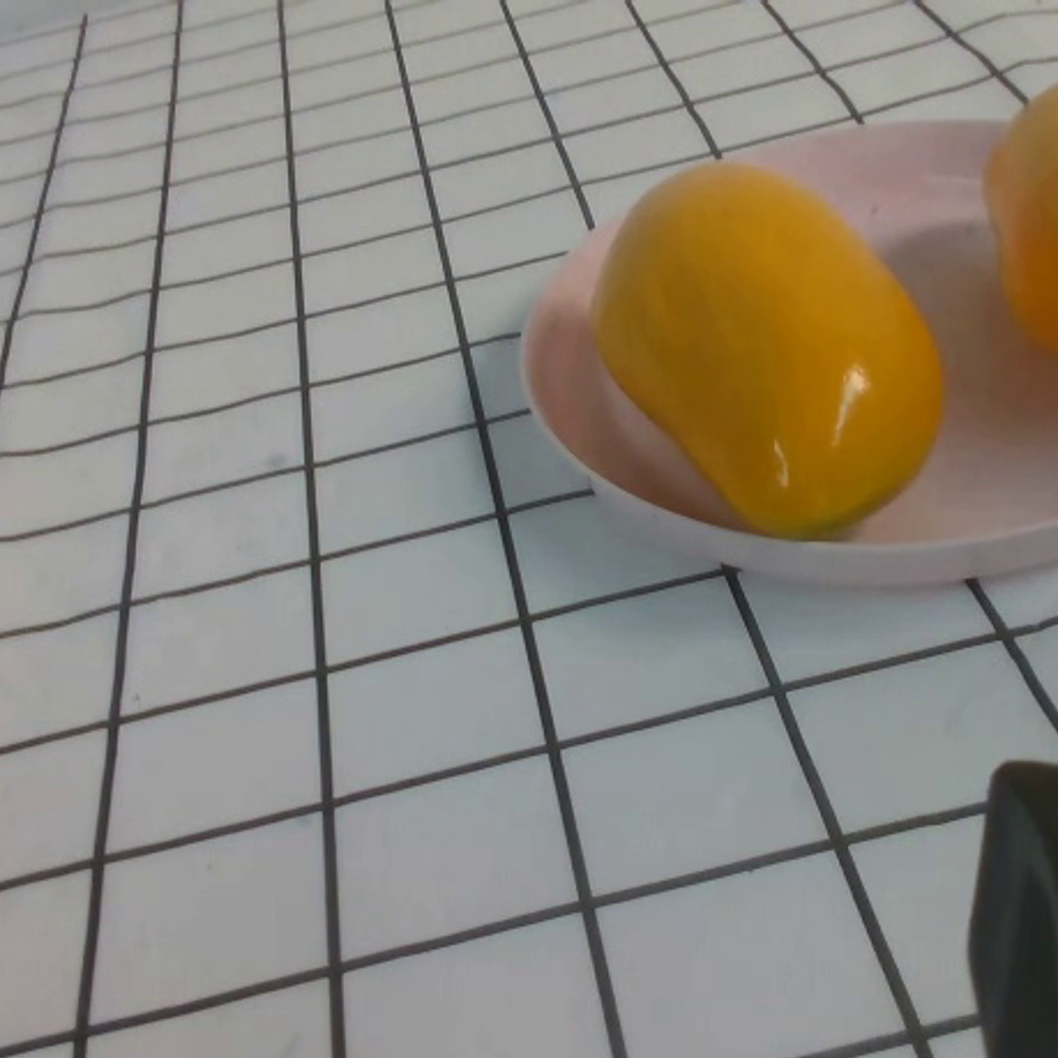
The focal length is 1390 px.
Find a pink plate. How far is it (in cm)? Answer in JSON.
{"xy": [1052, 462], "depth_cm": 31.6}
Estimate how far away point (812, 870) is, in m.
0.253
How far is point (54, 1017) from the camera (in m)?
0.261
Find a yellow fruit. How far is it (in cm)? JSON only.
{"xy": [754, 328], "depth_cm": 28.9}
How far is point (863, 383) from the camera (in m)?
0.280
